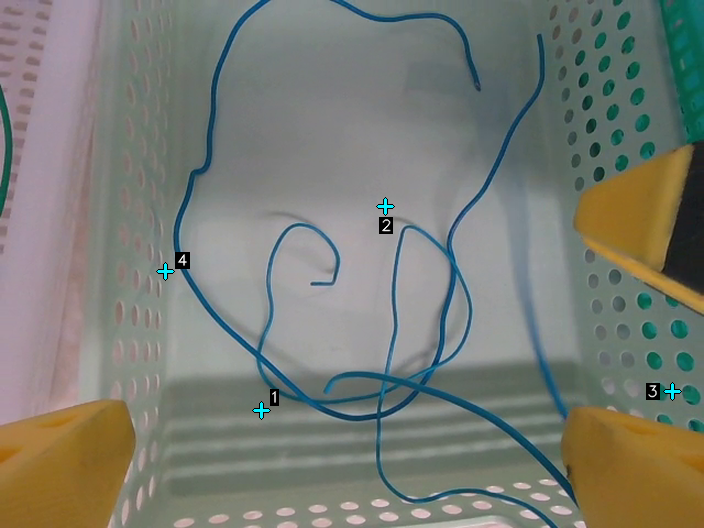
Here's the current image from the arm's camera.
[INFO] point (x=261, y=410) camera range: 22.3 cm
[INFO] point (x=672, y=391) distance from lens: 20.1 cm
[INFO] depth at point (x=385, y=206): 25.4 cm
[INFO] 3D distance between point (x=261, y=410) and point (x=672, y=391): 19.9 cm
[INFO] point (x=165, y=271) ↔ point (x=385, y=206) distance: 12.6 cm
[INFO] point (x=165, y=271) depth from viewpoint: 22.1 cm
